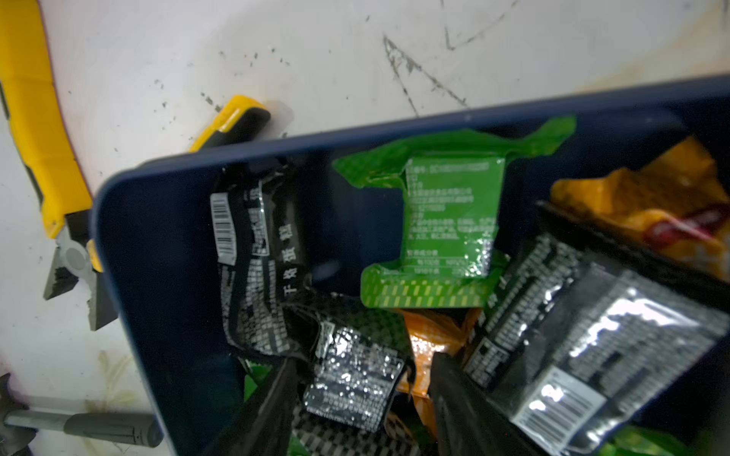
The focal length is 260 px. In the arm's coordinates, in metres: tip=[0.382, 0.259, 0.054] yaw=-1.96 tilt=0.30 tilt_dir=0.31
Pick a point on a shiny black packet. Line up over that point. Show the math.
Shiny black packet: at (351, 379)
Where the gripper would land: (362, 370)
Error right in the picture ≈ -0.003 m
Error up in the picture ≈ -0.001 m
Picture right, in the arm's axes = (cos(yaw), sin(yaw)) = (cos(-1.96), sin(-1.96)) = (-0.379, -0.925)
Picture up, in the arm's axes = (-sin(yaw), cos(yaw)) = (0.925, -0.379)
Move = error right * picture right + error up * picture up = -0.003 * (-0.379, -0.925) + (-0.001) * (0.925, -0.379) = (0.000, 0.003) m
New position = tip + move = (0.382, 0.259) + (0.000, 0.003) = (0.382, 0.262) m
Distance to move = sqrt(0.000^2 + 0.003^2) = 0.003 m
Lined up already (within 0.02 m)? 0.003 < 0.02, so yes
